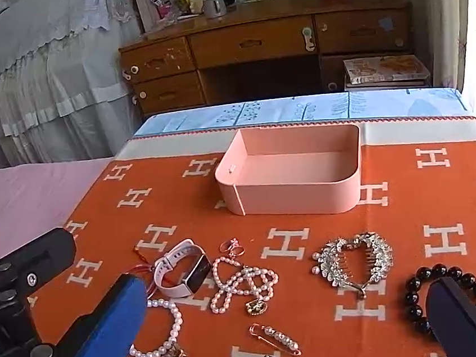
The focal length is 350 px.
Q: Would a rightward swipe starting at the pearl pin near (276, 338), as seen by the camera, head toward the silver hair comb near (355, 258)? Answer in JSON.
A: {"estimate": "yes"}
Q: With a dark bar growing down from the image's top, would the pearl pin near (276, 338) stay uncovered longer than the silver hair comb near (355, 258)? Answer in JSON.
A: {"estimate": "yes"}
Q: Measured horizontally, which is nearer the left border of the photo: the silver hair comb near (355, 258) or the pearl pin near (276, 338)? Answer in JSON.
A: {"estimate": "the pearl pin"}
